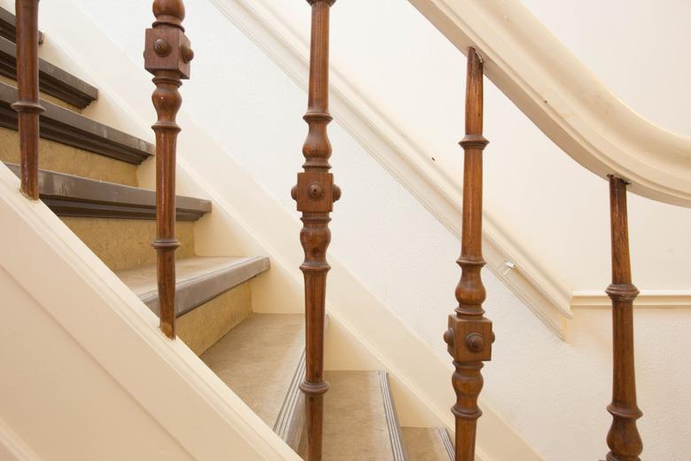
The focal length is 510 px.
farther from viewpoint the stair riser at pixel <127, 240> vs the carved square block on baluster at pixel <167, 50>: stair riser
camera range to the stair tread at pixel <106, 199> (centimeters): 122.0
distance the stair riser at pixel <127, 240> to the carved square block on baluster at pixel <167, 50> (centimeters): 73.2
